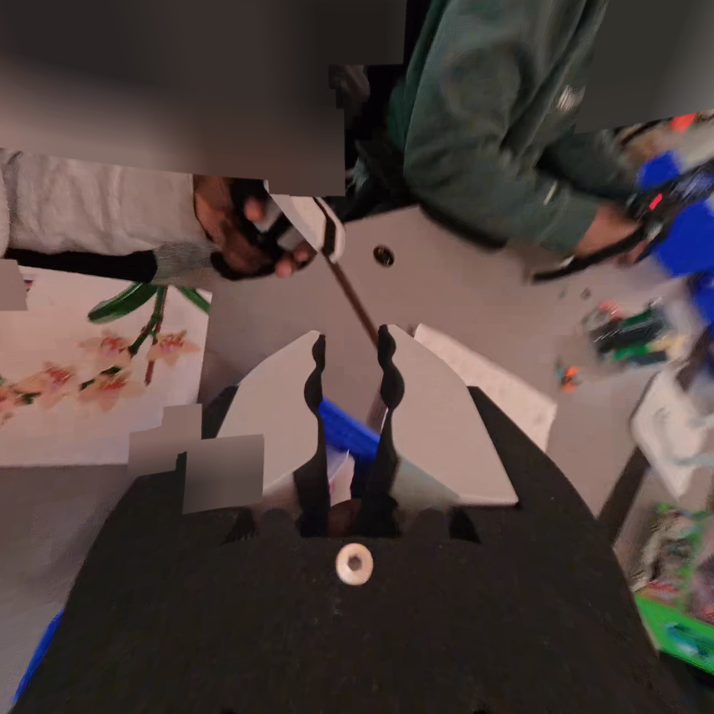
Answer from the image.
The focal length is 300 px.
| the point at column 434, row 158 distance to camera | 44 cm |
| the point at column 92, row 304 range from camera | 29 cm |
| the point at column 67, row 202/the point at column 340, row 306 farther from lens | the point at column 340, row 306 |
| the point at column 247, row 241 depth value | 24 cm |
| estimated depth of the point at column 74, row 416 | 26 cm |
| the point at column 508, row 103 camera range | 39 cm |
